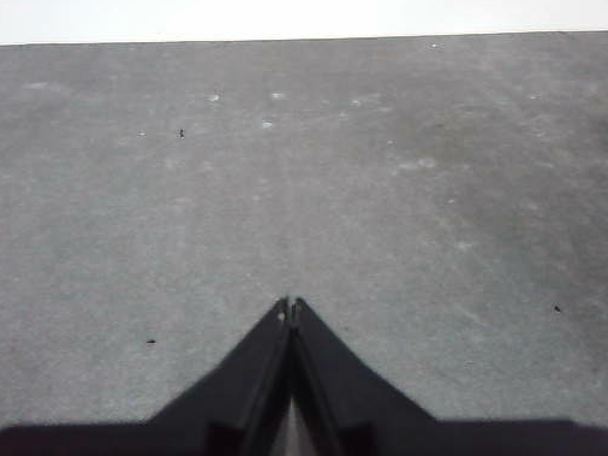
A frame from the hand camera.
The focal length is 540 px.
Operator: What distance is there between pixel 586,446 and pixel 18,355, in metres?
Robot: 0.274 metres
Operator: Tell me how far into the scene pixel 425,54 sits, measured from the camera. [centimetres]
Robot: 66.1 centimetres
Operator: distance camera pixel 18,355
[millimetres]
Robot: 268 millimetres
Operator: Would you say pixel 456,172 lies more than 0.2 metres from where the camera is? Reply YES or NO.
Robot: YES
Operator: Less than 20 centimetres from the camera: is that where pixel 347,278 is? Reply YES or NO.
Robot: NO
